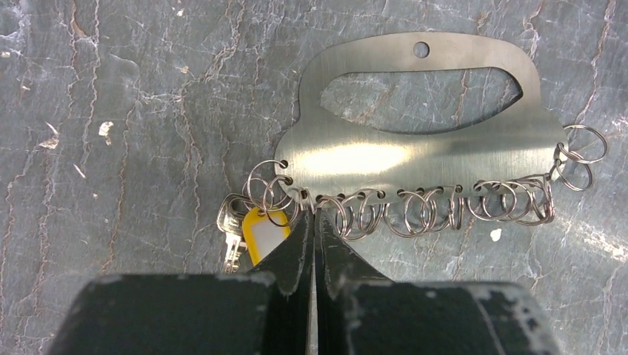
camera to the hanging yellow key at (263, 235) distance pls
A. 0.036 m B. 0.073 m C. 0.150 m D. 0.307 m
C

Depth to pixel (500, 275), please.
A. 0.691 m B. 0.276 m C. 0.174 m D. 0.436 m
C

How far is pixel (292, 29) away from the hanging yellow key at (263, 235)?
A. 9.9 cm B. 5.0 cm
A

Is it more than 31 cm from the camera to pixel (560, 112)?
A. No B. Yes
A

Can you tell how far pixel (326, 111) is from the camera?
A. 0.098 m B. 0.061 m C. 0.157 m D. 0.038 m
C

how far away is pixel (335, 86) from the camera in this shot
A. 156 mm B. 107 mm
A

